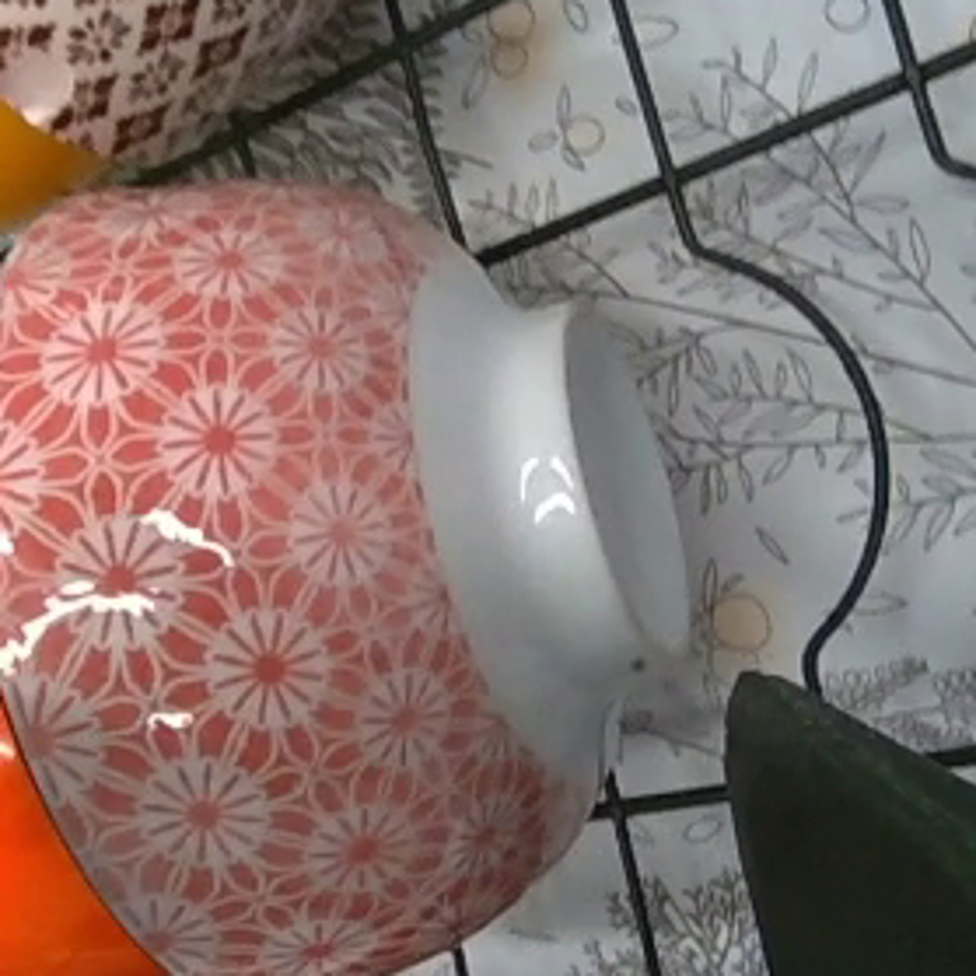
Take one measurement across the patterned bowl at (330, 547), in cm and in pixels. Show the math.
True size ≈ 9.5 cm
Opposite edges: (230, 187), (429, 952)
Size in the image = √((429 - 230)² + (952 - 187)²) = 790 px
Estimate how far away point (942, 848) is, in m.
0.094
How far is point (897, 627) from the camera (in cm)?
21.4
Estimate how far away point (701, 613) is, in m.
0.231
